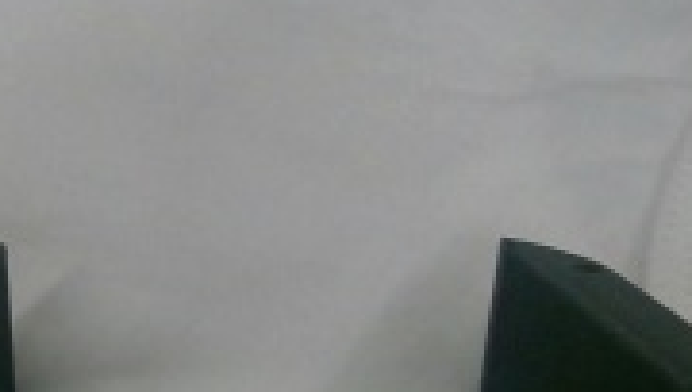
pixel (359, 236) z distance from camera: 12 centimetres
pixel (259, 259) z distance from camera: 12 centimetres
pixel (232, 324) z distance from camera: 11 centimetres
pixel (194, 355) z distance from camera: 11 centimetres
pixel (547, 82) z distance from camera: 14 centimetres
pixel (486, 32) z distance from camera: 15 centimetres
